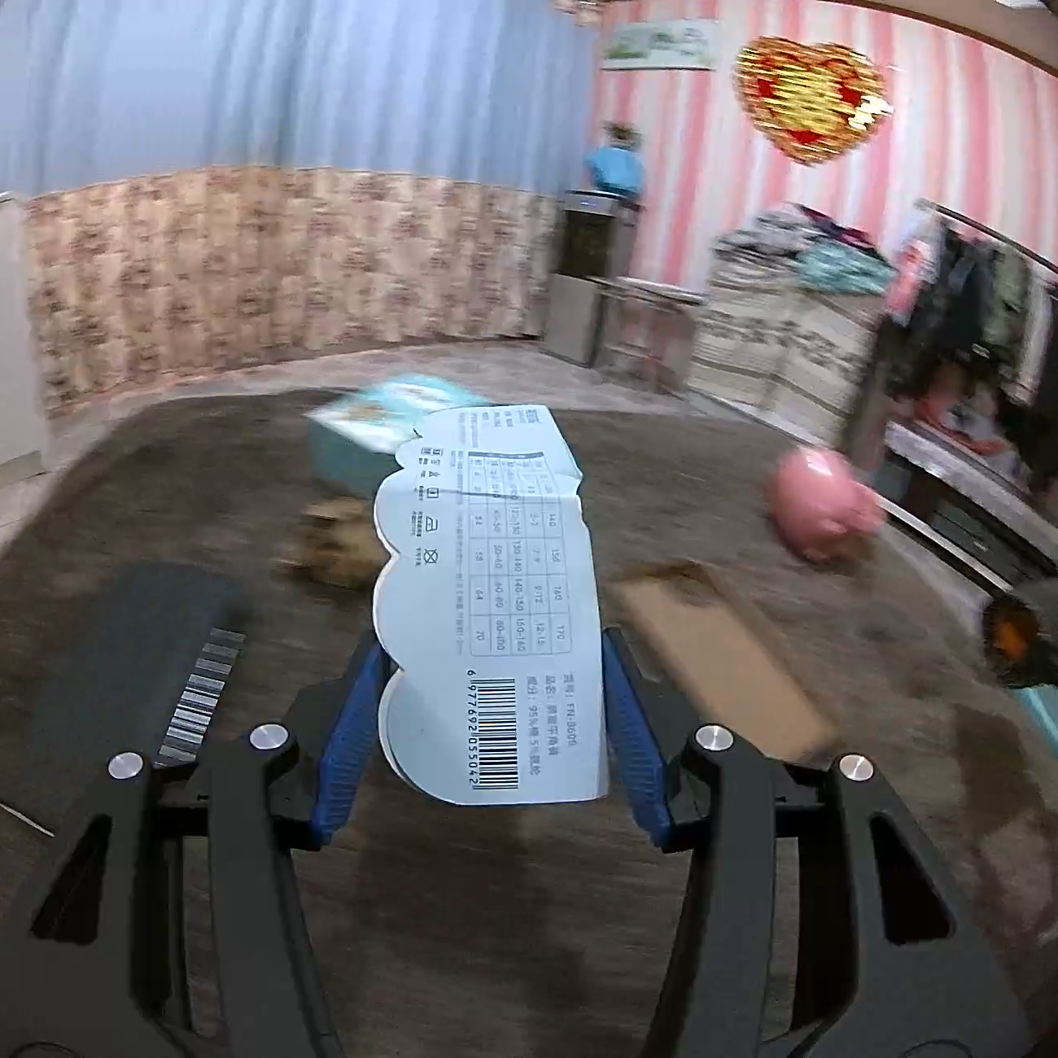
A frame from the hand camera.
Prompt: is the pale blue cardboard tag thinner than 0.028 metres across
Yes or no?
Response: no

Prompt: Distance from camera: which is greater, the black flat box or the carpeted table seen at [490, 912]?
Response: That's the black flat box.

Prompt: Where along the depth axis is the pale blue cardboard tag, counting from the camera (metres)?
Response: 0.112 metres.

